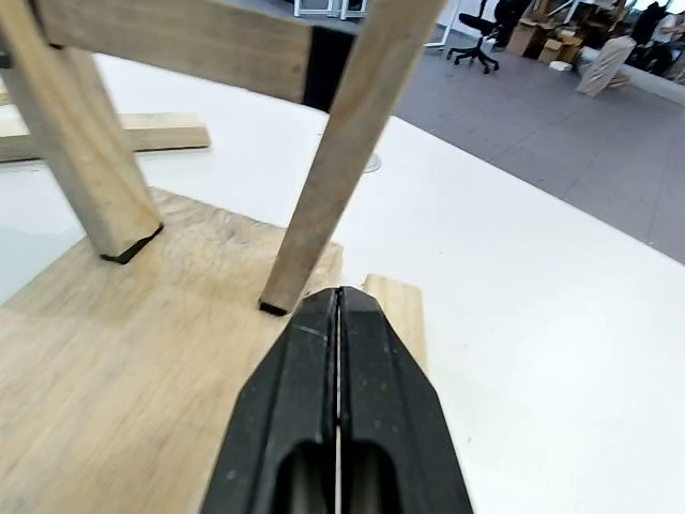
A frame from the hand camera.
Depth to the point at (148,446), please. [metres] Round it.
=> Maybe 0.12 metres.
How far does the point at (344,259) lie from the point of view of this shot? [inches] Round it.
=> Depth: 9 inches.
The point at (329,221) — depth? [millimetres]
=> Around 126 millimetres.
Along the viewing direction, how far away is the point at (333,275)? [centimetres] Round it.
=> The depth is 21 centimetres.
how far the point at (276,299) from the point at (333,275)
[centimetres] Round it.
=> roughly 6 centimetres
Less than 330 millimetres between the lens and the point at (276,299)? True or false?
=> true
